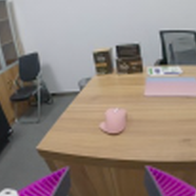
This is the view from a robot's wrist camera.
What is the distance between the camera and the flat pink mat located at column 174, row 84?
Roughly 720 millimetres
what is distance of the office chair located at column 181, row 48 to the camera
Roughly 1402 millimetres
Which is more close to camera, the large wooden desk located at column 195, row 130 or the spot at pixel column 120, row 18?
The large wooden desk located at column 195, row 130
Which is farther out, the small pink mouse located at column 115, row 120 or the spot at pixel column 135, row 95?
The spot at pixel column 135, row 95
